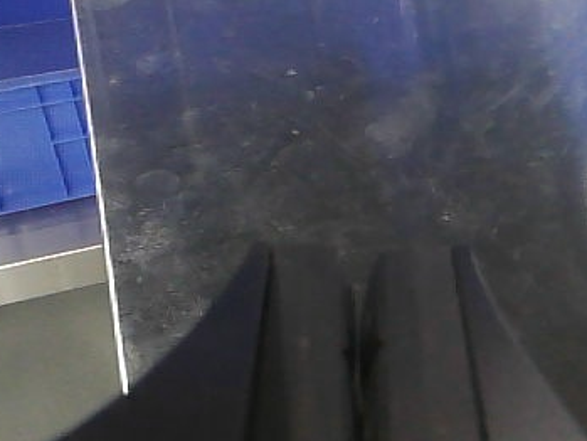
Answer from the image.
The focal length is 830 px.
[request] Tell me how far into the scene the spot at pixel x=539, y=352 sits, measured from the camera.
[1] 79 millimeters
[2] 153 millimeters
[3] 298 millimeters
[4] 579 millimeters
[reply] 3
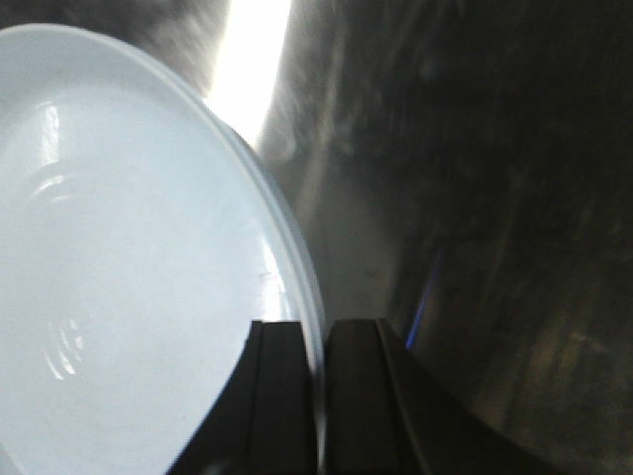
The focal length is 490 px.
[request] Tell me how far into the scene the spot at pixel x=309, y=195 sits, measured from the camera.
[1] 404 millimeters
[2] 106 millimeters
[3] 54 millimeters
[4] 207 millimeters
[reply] 4
